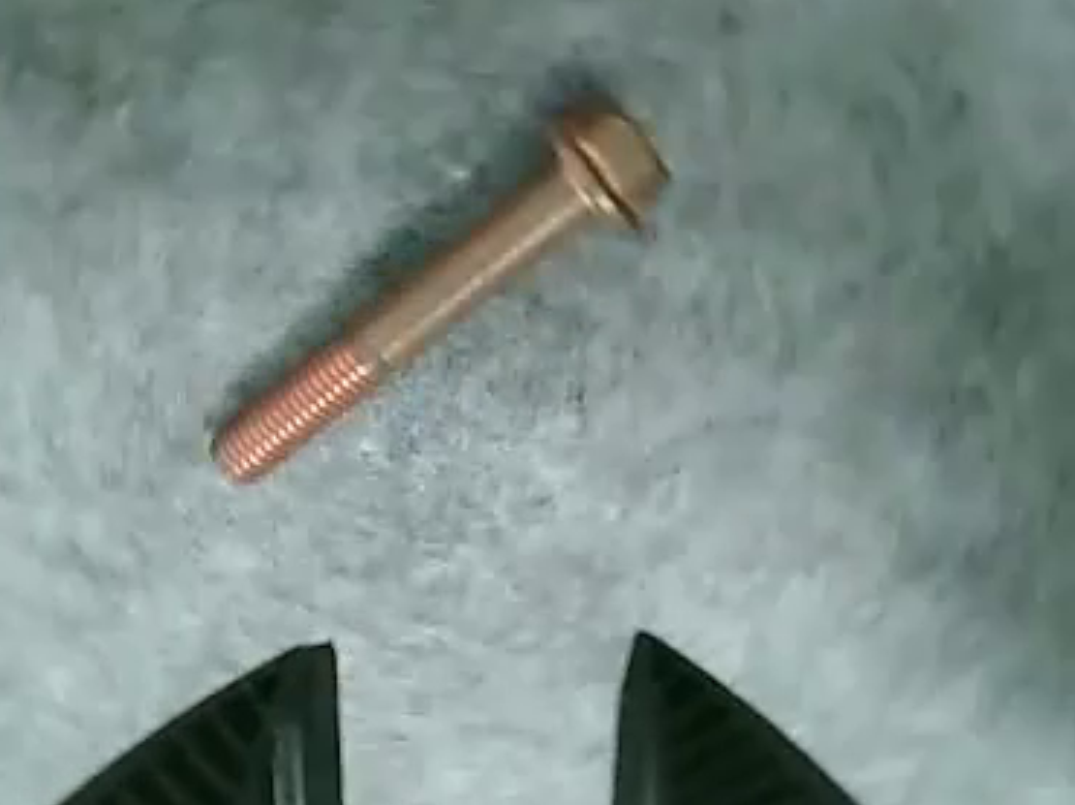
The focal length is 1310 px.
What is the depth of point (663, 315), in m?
0.19
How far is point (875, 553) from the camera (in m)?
0.20
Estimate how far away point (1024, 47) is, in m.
0.17
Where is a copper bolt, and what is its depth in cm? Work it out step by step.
Pixel: (608, 170)
Endpoints: (313, 437), (644, 132)
Apparent span = sqrt((644 - 313)**2 + (437 - 132)**2) = 450 px
Actual span ~ 6.4 cm
Depth = focal length * actual span / apparent span = 1310 * 6.4 / 450 = 18.6 cm
